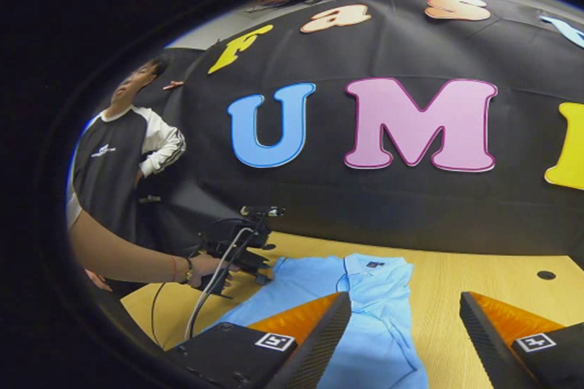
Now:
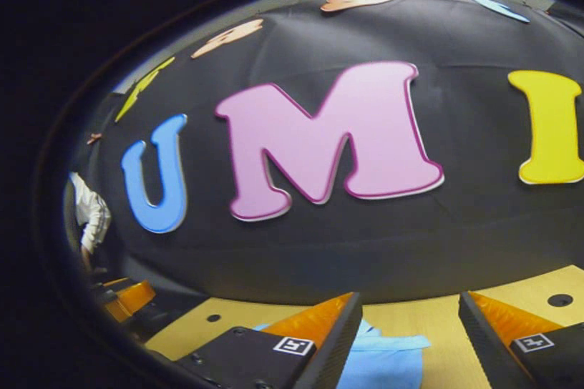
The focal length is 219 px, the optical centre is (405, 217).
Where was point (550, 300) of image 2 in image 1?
[538, 273]
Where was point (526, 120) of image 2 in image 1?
[561, 139]
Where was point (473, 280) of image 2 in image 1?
[494, 242]
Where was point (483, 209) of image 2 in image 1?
[513, 192]
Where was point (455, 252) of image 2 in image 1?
[488, 217]
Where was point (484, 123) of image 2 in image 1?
[527, 138]
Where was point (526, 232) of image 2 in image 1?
[538, 218]
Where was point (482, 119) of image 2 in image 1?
[526, 135]
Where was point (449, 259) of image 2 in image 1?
[482, 221]
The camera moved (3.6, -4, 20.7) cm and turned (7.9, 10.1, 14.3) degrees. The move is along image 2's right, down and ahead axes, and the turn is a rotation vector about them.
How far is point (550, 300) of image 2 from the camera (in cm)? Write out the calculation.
Same point in image 1: (538, 273)
Lens distortion: too large to triangulate
Estimated depth ≈ 35.2 cm
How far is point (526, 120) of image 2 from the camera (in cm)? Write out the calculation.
Same point in image 1: (561, 139)
Lens distortion: too large to triangulate
Estimated depth ≈ 30.9 cm
